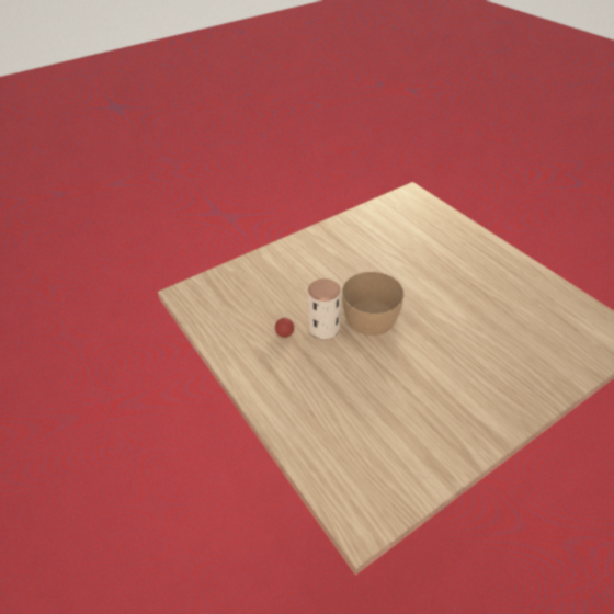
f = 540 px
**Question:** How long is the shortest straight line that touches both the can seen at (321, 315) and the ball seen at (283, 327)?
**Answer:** approximately 0.03 m

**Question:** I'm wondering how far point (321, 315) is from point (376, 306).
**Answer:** approximately 0.18 m

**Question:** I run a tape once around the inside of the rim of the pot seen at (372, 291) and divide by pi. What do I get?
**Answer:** approximately 0.13 m

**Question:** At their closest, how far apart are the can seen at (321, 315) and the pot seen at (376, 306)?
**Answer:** approximately 0.01 m

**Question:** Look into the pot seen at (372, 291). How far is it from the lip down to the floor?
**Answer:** approximately 0.08 m

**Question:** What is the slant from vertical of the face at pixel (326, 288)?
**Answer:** approximately 90°

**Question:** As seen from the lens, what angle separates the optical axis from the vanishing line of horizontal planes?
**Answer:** approximately 45°

